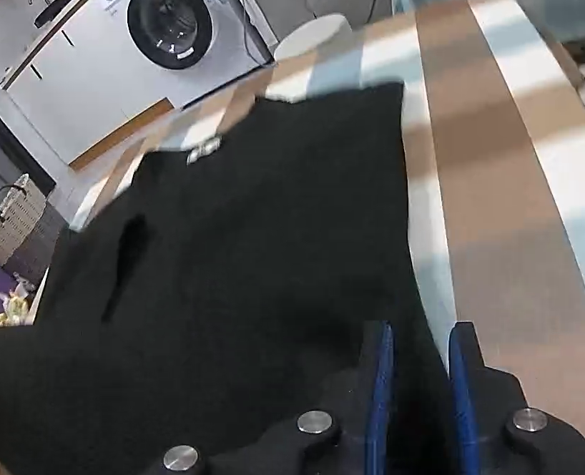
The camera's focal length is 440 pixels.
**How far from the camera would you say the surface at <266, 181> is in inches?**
Looks like 14.9 in.

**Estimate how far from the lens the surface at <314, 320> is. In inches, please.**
That's 9.9 in.

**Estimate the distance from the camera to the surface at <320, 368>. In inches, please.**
About 9.3 in.

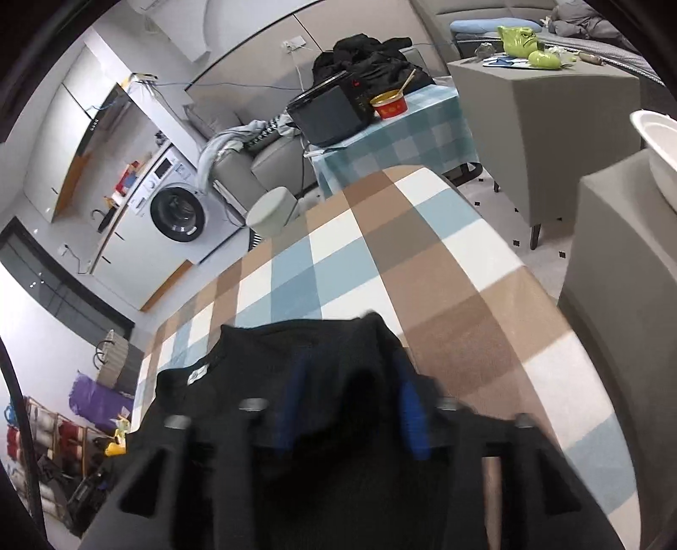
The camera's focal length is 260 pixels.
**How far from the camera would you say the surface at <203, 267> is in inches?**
Looks like 82.2 in.

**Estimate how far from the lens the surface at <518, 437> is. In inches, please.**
That's 2.5 in.

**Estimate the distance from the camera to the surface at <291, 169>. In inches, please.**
About 60.0 in.

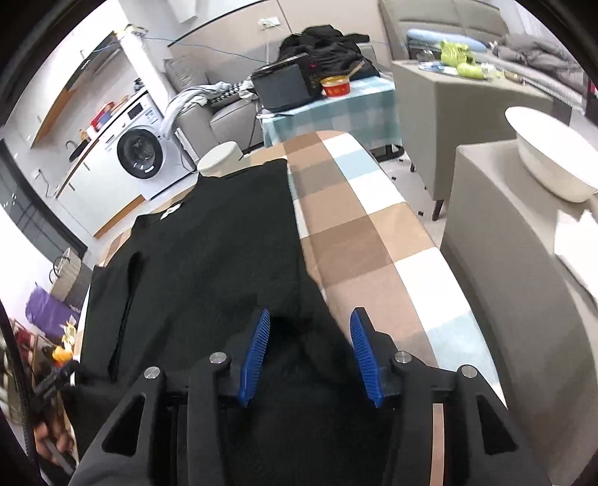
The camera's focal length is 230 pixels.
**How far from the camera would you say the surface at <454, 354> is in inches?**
Looks like 5.5 in.

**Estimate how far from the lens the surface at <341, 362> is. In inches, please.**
That's 6.2 in.

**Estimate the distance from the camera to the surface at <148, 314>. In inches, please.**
About 9.8 in.

